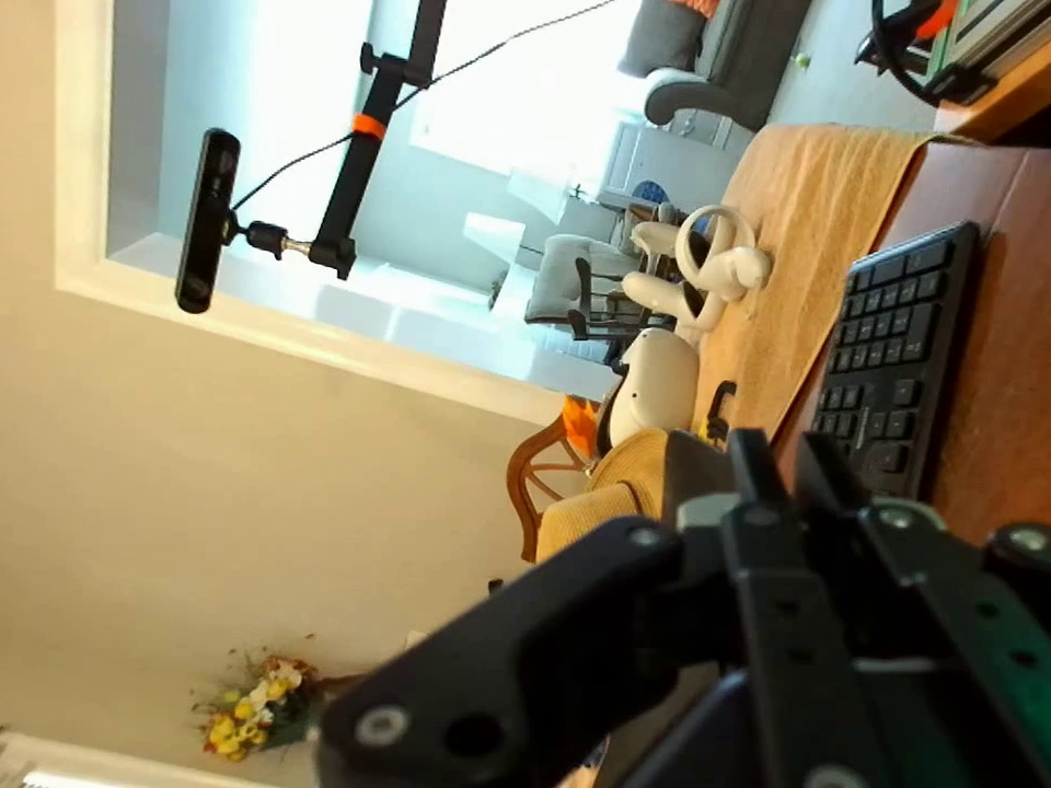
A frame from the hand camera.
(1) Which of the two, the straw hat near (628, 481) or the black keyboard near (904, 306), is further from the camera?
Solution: straw hat
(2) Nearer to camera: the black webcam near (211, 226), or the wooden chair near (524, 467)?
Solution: black webcam
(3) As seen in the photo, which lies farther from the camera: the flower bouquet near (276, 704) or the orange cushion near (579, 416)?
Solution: flower bouquet
